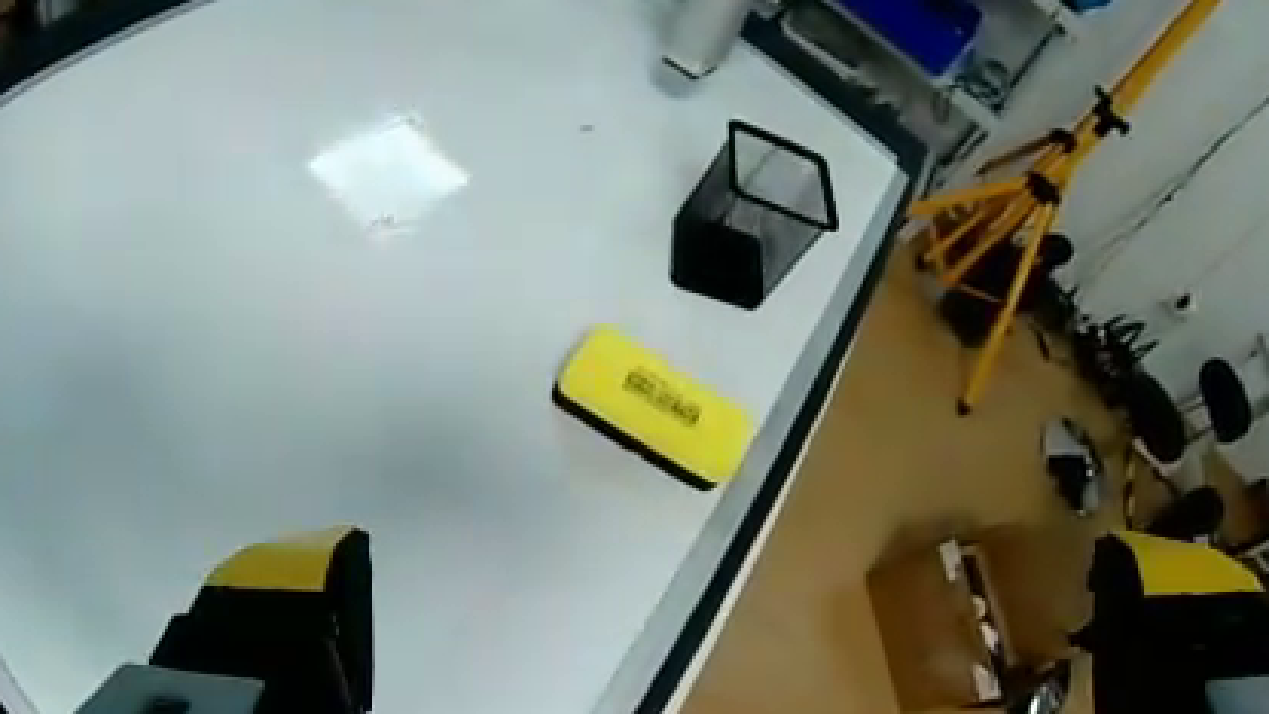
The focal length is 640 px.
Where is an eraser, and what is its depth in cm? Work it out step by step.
Position in the image: (654, 404)
Opposite edges: (567, 353), (740, 462)
Size in the image = sqrt((740 - 567)**2 + (462 - 353)**2) = 204 px
Physical size ~ 11.5 cm
Distance from the camera = focal length * physical size / size in the image = 640 * 11.5 / 204 = 36.1 cm
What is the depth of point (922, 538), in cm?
141.5
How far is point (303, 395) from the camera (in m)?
0.270
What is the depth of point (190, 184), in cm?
29.3
